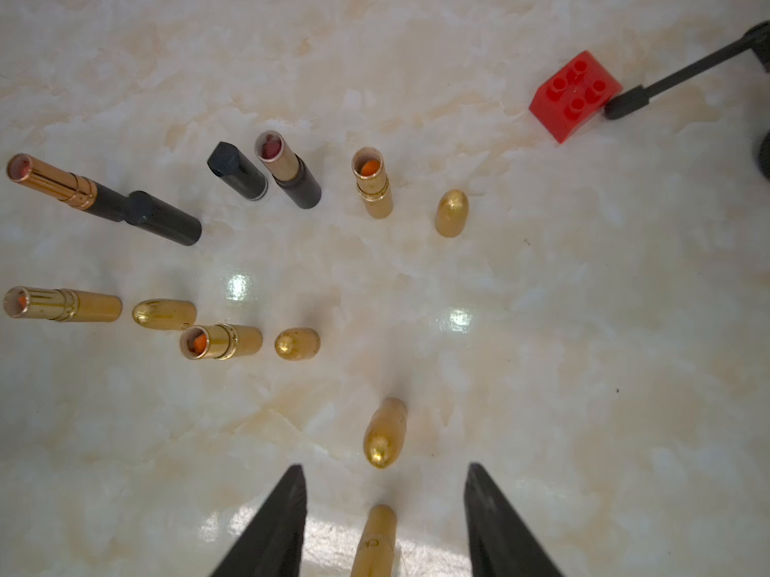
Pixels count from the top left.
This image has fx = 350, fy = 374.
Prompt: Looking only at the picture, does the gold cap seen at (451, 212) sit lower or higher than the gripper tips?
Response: The gold cap seen at (451, 212) is higher in the picture.

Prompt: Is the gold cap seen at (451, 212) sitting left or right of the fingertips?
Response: Aligning the TCP with the gold cap seen at (451, 212) requires a shift to the right.

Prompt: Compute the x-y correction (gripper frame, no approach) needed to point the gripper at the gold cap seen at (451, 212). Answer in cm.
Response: To line the gripper up with the gold cap seen at (451, 212) in its own frame, it should move 3.7 cm right and 3.7 cm up.

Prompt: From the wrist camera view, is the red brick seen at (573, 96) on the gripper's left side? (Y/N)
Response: N.

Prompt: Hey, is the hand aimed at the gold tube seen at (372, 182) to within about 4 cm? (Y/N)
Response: N.

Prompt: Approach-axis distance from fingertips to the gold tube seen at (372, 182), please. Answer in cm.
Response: Projected onto the approach axis, the distance from the fingertips to the gold tube seen at (372, 182) comes to 12.1 cm.

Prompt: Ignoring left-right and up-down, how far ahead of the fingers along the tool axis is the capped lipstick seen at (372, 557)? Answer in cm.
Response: The approach depth from the fingertips to the capped lipstick seen at (372, 557) is about 3.6 cm.

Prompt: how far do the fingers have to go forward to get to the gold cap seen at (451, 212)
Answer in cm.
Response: The forward distance from the fingertips along the tool axis to the gold cap seen at (451, 212) is 13.4 cm.

